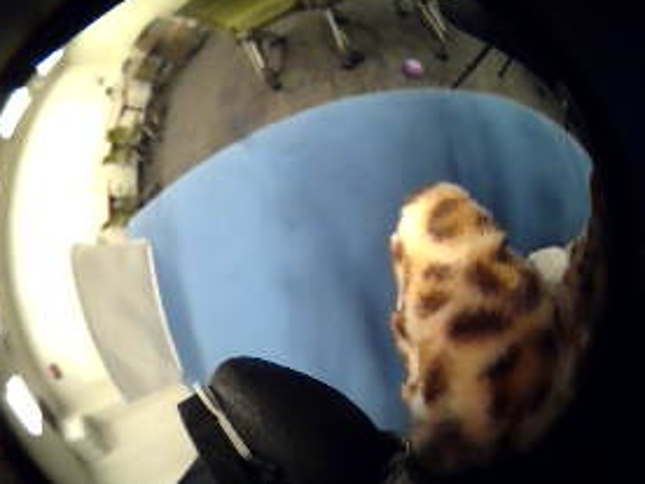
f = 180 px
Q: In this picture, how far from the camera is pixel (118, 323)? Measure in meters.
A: Approximately 0.161 m
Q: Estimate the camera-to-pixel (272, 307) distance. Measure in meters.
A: Approximately 0.157 m
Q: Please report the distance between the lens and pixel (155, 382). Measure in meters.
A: Approximately 0.203 m
